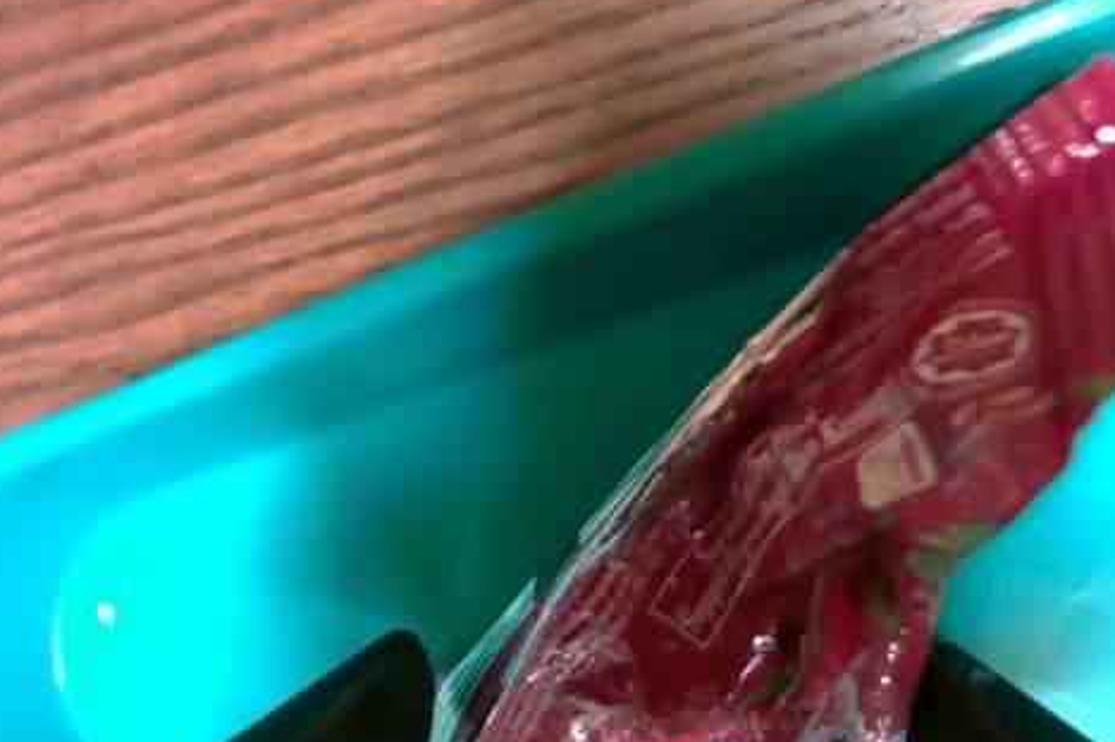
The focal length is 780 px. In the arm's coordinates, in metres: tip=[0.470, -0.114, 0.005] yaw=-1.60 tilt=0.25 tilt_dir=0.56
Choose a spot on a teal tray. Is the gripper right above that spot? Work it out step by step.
Teal tray: at (323, 490)
Where the gripper would land: (664, 673)
Gap right in the picture ≈ -0.049 m
Gap up in the picture ≈ 0.018 m
Picture right, in the arm's axes = (cos(yaw), sin(yaw)) = (cos(-1.60), sin(-1.60)) = (-0.029, -1.000)
Picture up, in the arm's axes = (-sin(yaw), cos(yaw)) = (1.000, -0.029)
Move = gap right × picture right + gap up × picture up = -0.049 × (-0.029, -1.000) + 0.018 × (1.000, -0.029) = (0.019, 0.048) m
Goal = tip + move = (0.470, -0.114) + (0.019, 0.048) = (0.489, -0.066) m
Distance to move = √(0.019² + 0.048²) = 0.052 m
Lined up (within 0.02 m)? 0.052 ≥ 0.02, so no
